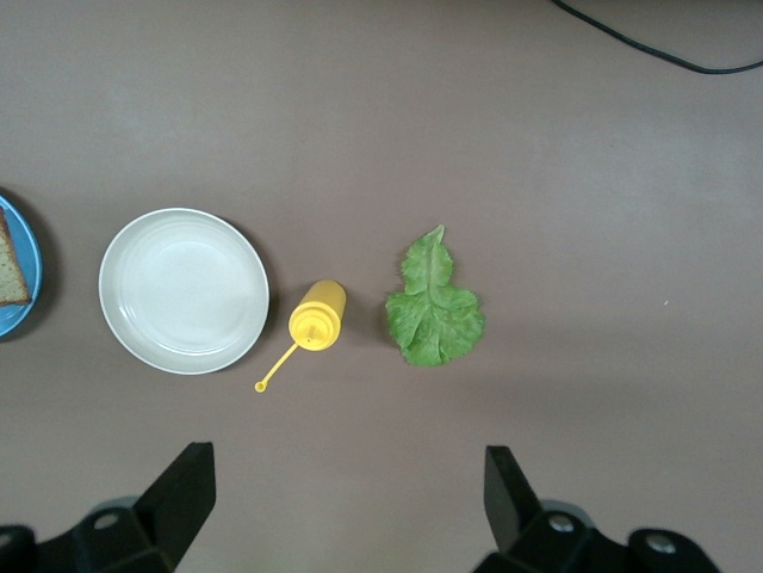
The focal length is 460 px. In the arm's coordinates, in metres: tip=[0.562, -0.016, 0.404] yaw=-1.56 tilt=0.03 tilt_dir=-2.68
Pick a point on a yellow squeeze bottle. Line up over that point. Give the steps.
Yellow squeeze bottle: at (316, 316)
Going straight down, the gripper lands at: (368, 290)
Error right in the picture ≈ -0.045 m
Error up in the picture ≈ -0.003 m
Picture right, in the arm's axes = (cos(yaw), sin(yaw)) = (cos(-1.56), sin(-1.56)) = (0.011, -1.000)
Picture up, in the arm's axes = (-sin(yaw), cos(yaw)) = (1.000, 0.011)
Move = error right · picture right + error up · picture up = -0.045 · (0.011, -1.000) + (-0.003) · (1.000, 0.011) = (-0.003, 0.045) m
Target = tip + move = (0.562, -0.016) + (-0.003, 0.045) = (0.559, 0.029) m
Length of the move = √((-0.003)² + 0.045²) = 0.045 m
Lined up before the move (within 0.02 m)? 0.045 ≥ 0.02, so no
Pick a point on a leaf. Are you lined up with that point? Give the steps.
Leaf: at (435, 316)
Going straight down, the gripper lands at: (368, 290)
Error right in the picture ≈ 0.081 m
Error up in the picture ≈ -0.032 m
Picture right, in the arm's axes = (cos(yaw), sin(yaw)) = (cos(-1.56), sin(-1.56)) = (0.011, -1.000)
Picture up, in the arm's axes = (-sin(yaw), cos(yaw)) = (1.000, 0.011)
Move = error right · picture right + error up · picture up = 0.081 · (0.011, -1.000) + (-0.032) · (1.000, 0.011) = (-0.031, -0.081) m
Target = tip + move = (0.562, -0.016) + (-0.031, -0.081) = (0.531, -0.097) m
Length of the move = √((-0.031)² + (-0.081)²) = 0.087 m
Lined up (within 0.02 m)? 0.087 ≥ 0.02, so no
